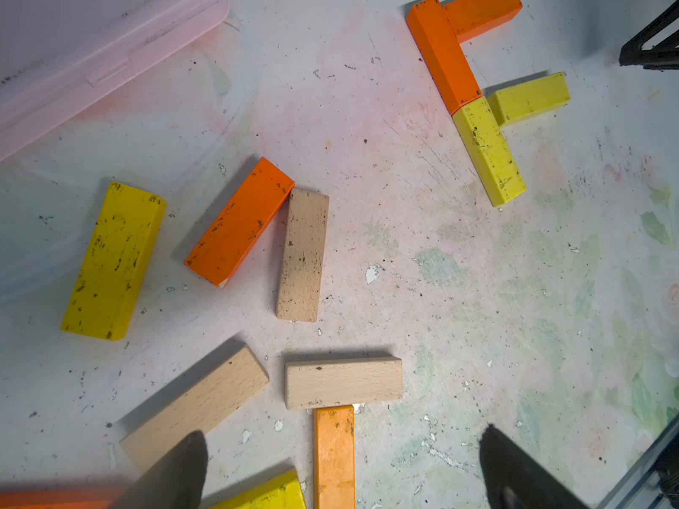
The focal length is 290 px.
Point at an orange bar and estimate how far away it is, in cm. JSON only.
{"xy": [333, 433], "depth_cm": 20.7}
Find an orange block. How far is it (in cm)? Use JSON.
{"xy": [217, 255], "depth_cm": 19.1}
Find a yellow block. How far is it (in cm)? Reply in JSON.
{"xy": [121, 242], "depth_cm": 17.7}
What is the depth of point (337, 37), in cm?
23.5
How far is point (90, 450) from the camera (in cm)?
17.8
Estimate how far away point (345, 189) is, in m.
0.231
